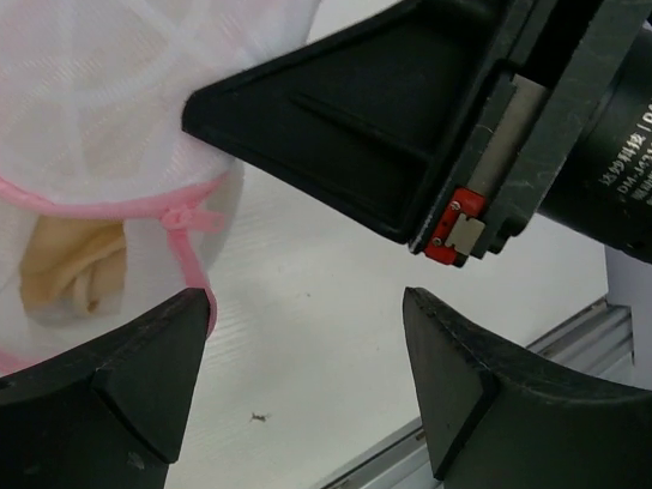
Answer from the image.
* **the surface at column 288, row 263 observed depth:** 33.6 centimetres
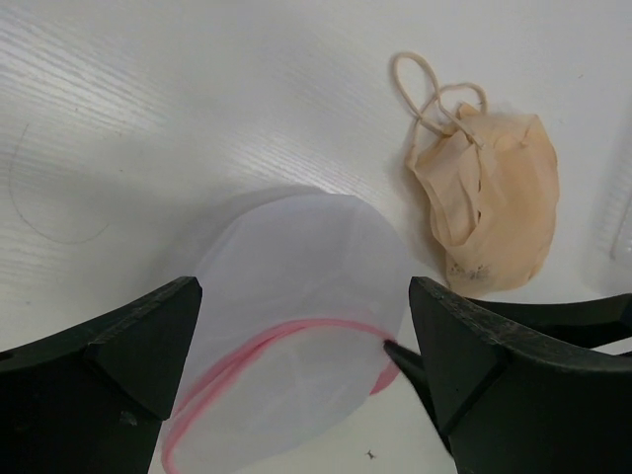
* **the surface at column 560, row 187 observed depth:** 41.5 centimetres
